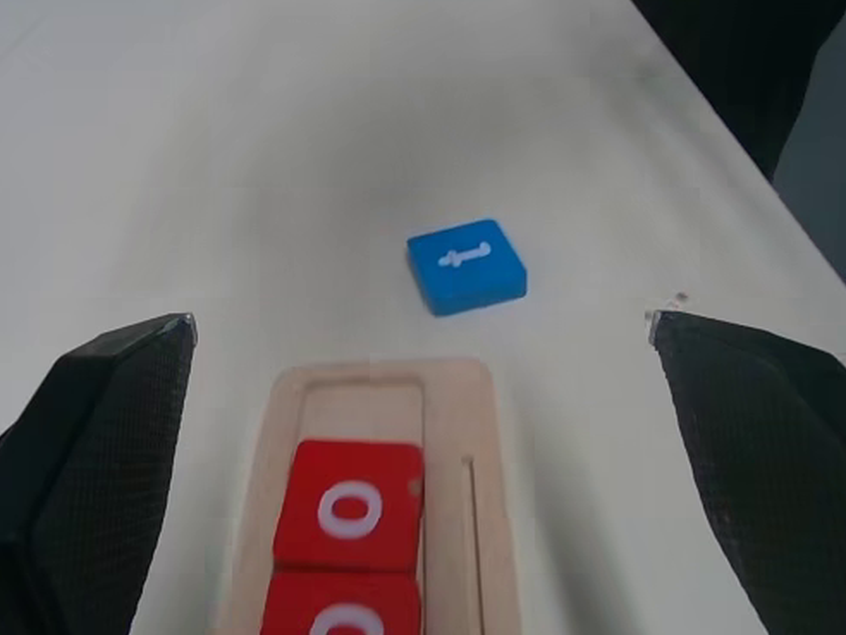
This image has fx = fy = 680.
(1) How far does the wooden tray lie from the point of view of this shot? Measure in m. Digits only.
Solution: 0.176
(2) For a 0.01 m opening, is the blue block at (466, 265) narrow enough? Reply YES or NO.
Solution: NO
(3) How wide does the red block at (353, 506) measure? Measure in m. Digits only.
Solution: 0.031
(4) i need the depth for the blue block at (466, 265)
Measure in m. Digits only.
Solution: 0.214
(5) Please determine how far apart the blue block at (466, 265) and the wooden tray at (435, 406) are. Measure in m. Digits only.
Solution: 0.055
